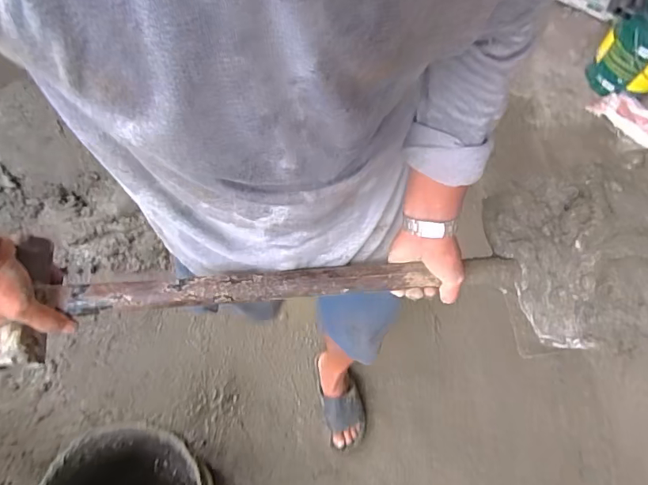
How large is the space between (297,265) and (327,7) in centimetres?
36.7

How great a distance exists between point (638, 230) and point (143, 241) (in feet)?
4.03

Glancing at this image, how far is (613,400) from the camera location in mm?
1255

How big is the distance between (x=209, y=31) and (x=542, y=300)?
1.729 ft

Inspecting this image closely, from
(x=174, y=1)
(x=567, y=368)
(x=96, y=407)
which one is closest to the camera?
(x=174, y=1)

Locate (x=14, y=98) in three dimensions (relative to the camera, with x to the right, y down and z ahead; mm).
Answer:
(-1134, -527, 1670)

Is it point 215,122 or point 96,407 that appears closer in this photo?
point 215,122

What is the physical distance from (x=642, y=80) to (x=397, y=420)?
5.042 ft

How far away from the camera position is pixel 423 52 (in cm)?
28.1

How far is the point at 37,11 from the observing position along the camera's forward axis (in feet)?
0.64

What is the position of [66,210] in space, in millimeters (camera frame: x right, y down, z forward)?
(-788, -96, 1386)

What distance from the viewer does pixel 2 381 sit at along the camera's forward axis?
1187mm

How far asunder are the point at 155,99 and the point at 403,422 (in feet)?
3.89

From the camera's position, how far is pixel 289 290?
536mm

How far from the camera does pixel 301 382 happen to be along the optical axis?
125.8cm

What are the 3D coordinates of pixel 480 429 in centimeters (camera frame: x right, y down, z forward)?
(43.4, 52.0, 123.8)

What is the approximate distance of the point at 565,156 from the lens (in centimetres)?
163.3

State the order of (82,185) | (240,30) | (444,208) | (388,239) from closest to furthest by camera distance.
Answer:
(240,30), (444,208), (388,239), (82,185)

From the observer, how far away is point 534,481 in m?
1.18

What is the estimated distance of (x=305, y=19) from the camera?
8.33 inches

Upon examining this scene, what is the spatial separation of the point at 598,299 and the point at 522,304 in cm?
8.8

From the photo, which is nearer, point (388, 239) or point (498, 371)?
point (388, 239)
